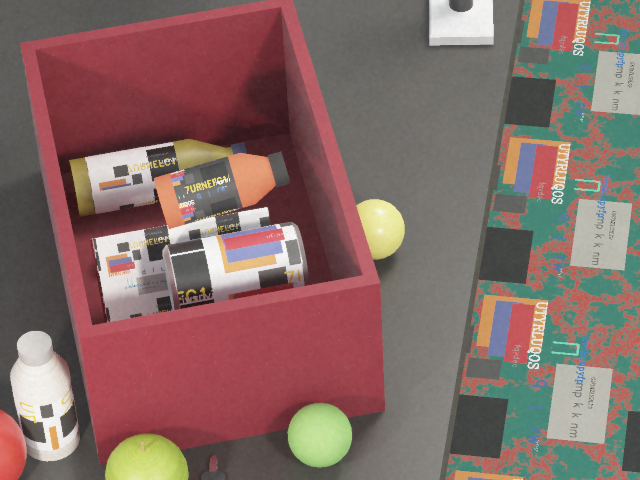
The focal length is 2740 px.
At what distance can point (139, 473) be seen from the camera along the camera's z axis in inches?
92.54

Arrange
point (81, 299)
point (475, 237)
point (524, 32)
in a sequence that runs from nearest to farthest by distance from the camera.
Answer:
point (81, 299) → point (475, 237) → point (524, 32)

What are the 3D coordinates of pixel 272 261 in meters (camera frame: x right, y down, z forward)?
(-0.042, 0.019, 2.417)

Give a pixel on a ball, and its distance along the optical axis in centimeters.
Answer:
(319,435), 238.5 centimeters

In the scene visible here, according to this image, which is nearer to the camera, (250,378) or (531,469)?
(250,378)

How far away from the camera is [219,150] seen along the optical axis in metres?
2.637

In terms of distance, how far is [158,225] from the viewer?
2633 mm

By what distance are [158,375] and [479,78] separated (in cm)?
56.6

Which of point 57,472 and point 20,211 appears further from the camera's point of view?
point 20,211

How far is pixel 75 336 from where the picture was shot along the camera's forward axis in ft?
8.157

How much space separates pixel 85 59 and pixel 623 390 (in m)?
1.198

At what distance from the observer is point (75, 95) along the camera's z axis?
261.7 cm

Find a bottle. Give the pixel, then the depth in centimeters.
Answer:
(136,173), 261.2 centimeters

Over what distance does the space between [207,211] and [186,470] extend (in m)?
0.236

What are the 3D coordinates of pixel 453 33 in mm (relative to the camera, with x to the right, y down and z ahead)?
(136, -210, 2785)

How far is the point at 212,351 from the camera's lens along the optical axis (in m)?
2.361

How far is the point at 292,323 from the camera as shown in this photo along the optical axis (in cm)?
235.7

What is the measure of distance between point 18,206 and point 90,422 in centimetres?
28.8

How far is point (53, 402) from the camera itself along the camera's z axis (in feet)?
7.836
